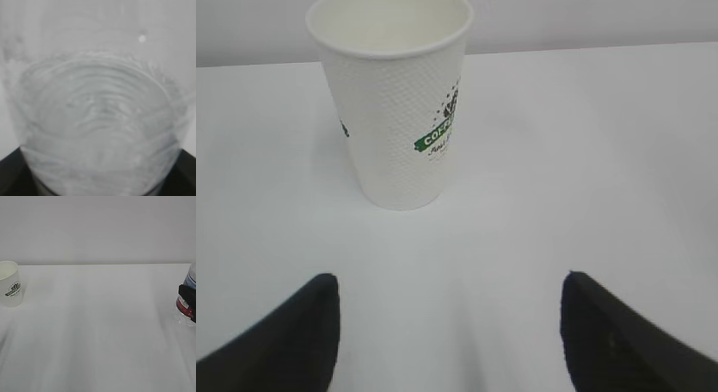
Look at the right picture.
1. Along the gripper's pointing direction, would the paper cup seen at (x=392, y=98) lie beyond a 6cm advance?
yes
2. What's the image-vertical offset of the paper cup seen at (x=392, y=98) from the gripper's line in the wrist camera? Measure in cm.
up by 4.2cm
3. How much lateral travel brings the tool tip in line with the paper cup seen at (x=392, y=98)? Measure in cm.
left by 2.8cm
